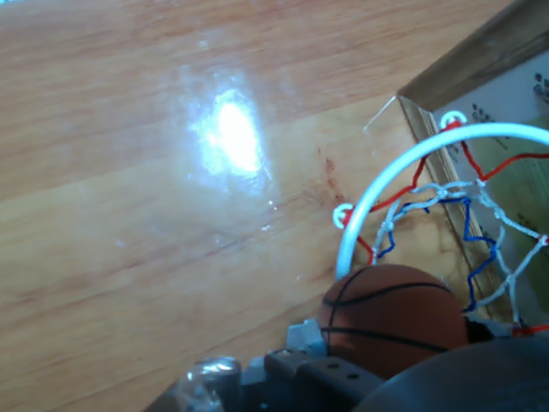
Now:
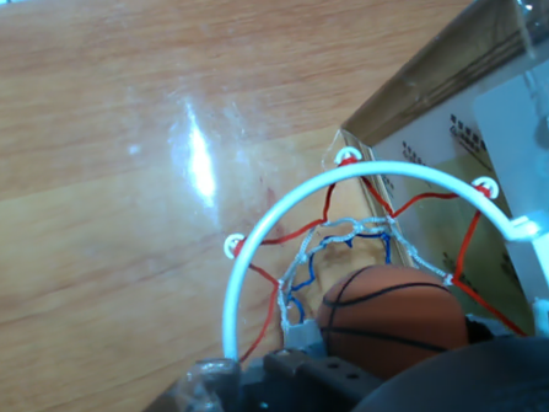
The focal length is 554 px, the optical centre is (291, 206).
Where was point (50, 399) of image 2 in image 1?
[127, 374]
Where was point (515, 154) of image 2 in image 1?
out of view
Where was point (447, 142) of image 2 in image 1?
[530, 101]
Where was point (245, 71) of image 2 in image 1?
[297, 43]
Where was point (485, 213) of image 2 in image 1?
out of view
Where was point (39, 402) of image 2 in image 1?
[117, 378]
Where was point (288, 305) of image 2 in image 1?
hidden
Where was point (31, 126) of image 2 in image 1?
[90, 109]
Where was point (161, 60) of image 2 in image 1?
[214, 36]
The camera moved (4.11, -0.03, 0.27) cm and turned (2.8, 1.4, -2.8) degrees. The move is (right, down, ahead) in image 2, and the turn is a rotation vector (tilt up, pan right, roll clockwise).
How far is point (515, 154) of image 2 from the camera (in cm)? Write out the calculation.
Match in image 1: out of view, so can't triangulate
Depth by eye: about 24.6 cm
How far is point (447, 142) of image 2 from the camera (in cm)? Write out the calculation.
Match in image 1: (530, 101)
Lens distortion: small
Without the rotation = (530, 101) rotated by (-2.8, -1.4, 2.8) degrees = (516, 141)
Parallax in x = 516 - 447 = 69 px
Pixels from centre = 516 - 291 = 225 px
Depth = (focal length * move right - pixels from centre * move ahead) / parallax = (554 * 4.11 - 225 * 0.27) / 69 = (2276.94 - 60.75) / 69 = 2216.19 / 69 = 32.1 cm
